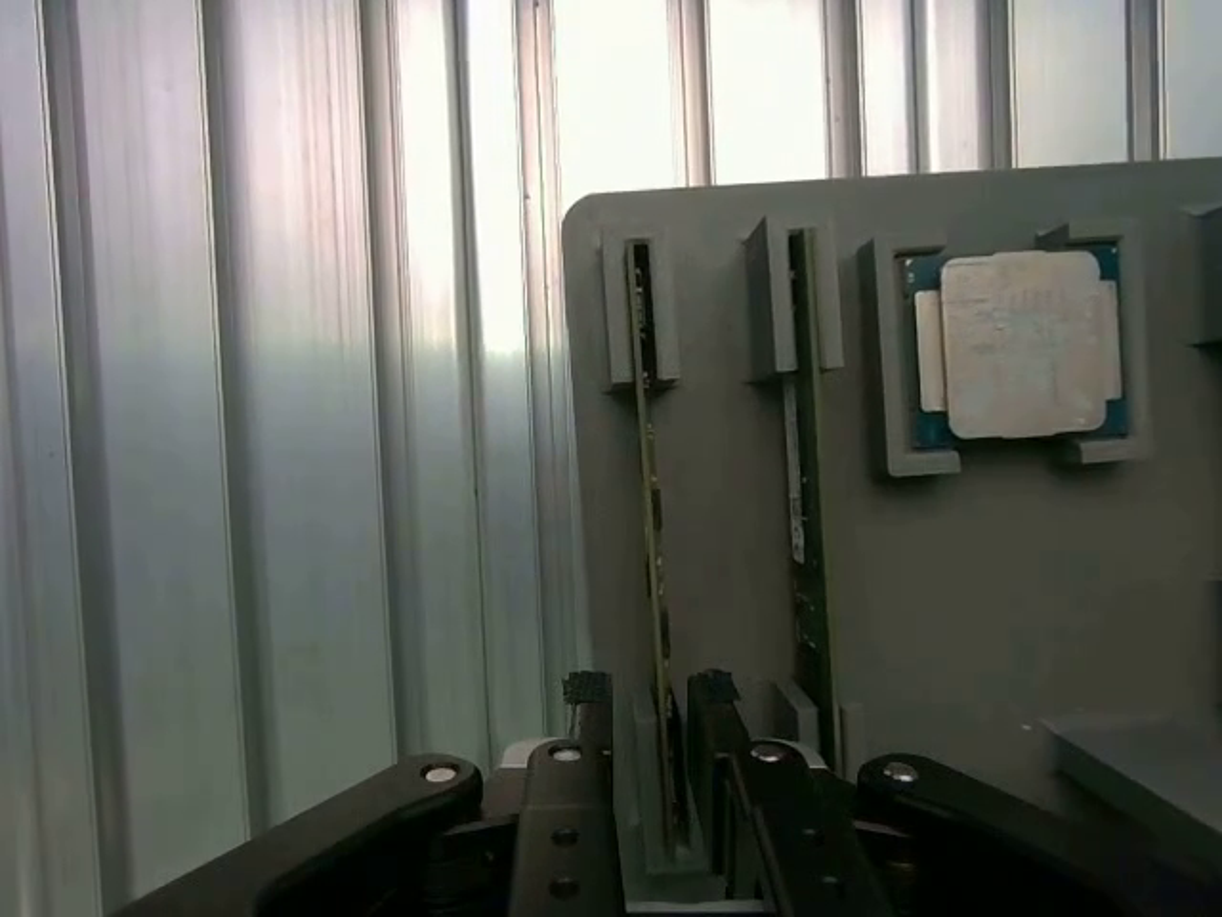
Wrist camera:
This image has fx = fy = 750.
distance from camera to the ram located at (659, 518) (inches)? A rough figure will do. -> about 7 in
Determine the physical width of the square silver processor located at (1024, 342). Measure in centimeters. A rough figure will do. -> about 4 cm
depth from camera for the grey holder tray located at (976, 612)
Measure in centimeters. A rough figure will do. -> about 19 cm
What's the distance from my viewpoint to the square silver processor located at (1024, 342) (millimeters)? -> about 176 mm
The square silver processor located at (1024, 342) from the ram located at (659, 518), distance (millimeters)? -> about 95 mm
